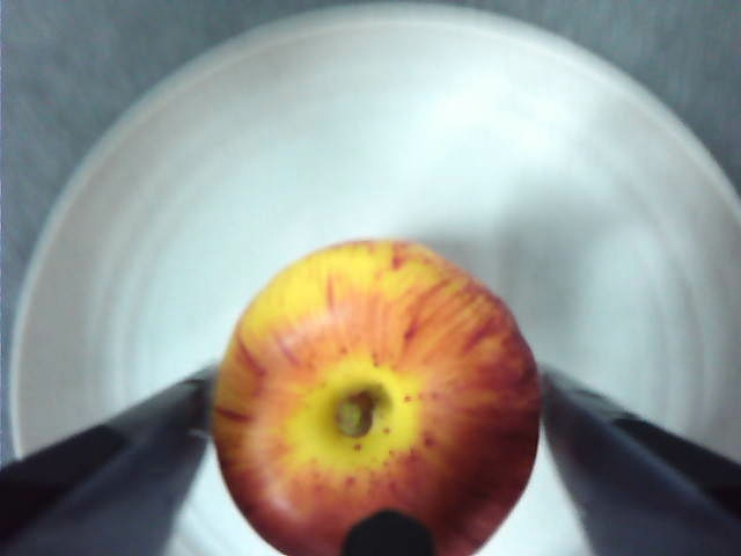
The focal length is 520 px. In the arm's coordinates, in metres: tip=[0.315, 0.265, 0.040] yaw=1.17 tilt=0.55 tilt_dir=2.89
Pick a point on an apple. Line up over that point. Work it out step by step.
Apple: pixel (376, 458)
Going straight down, the gripper lands at: (379, 377)
Offset right in the picture ≈ 0.003 m
Offset up in the picture ≈ -0.014 m
Picture right, in the arm's axes = (cos(yaw), sin(yaw)) = (cos(1.17), sin(1.17)) = (0.390, 0.921)
Picture up, in the arm's axes = (-sin(yaw), cos(yaw)) = (-0.921, 0.390)
Move = offset right × picture right + offset up × picture up = 0.003 × (0.390, 0.921) + (-0.014) × (-0.921, 0.390) = (0.014, -0.003) m
Goal = tip + move = (0.315, 0.265) + (0.014, -0.003) = (0.329, 0.262) m
Distance to move = √(0.014² + (-0.003)²) = 0.014 m
Lined up before moving (within 0.02 m)? 0.014 < 0.02, so yes
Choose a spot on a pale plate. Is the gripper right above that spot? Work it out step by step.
Pale plate: pixel (579, 209)
Going straight down, the gripper lands at: (379, 377)
Offset right in the picture ≈ 0.059 m
Offset up in the picture ≈ 0.051 m
Picture right, in the arm's axes = (cos(yaw), sin(yaw)) = (cos(1.17), sin(1.17)) = (0.390, 0.921)
Picture up, in the arm's axes = (-sin(yaw), cos(yaw)) = (-0.921, 0.390)
Move = offset right × picture right + offset up × picture up = 0.059 × (0.390, 0.921) + 0.051 × (-0.921, 0.390) = (-0.024, 0.074) m
Goal = tip + move = (0.315, 0.265) + (-0.024, 0.074) = (0.291, 0.339) m
Distance to move = √((-0.024)² + 0.074²) = 0.078 m
Lined up (within 0.02 m)? 0.078 ≥ 0.02, so no
